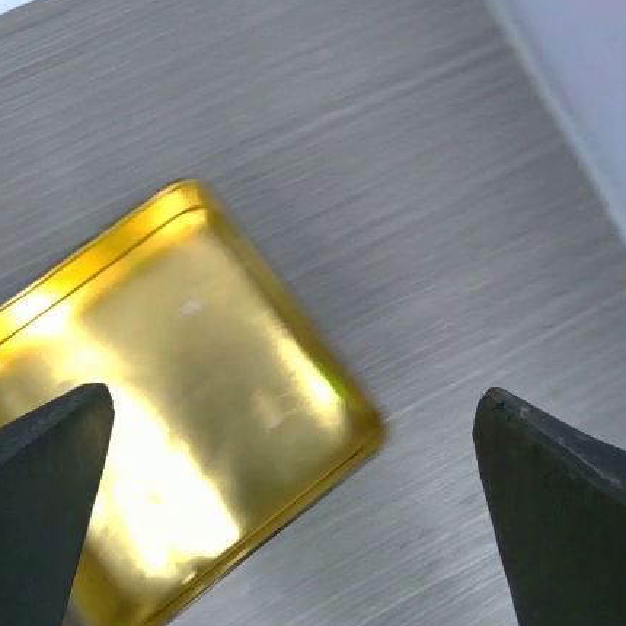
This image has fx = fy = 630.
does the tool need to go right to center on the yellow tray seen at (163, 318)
No
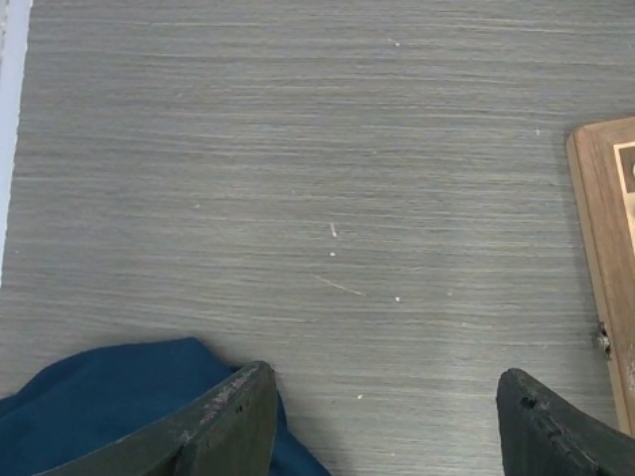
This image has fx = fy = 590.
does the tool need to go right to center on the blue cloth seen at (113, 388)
No
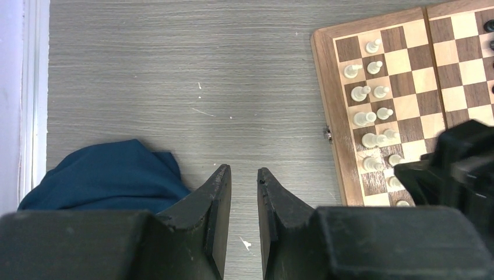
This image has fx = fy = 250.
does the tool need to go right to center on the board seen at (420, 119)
Yes
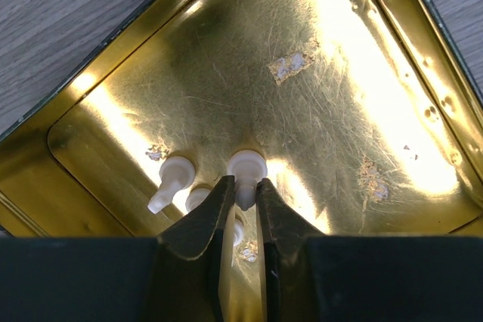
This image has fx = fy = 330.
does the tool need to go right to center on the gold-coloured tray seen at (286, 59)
Yes
